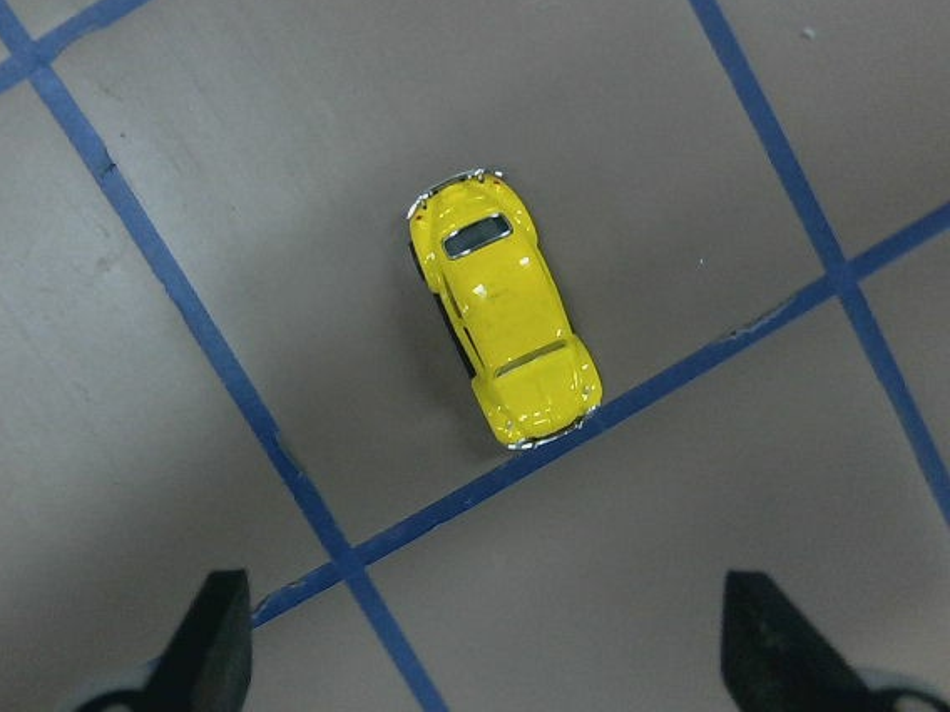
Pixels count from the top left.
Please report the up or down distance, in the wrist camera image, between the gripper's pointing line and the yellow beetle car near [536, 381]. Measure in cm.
1.6 up

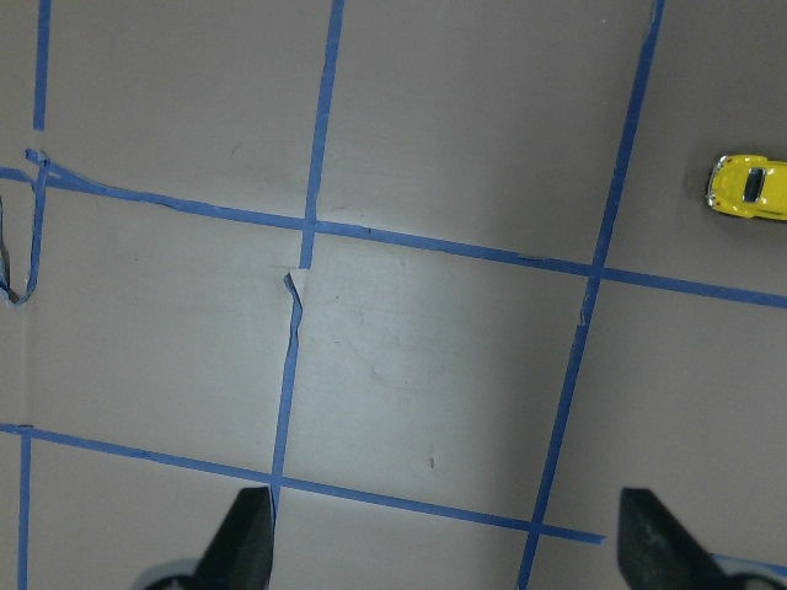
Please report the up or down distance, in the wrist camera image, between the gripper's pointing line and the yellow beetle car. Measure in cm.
10.8 up

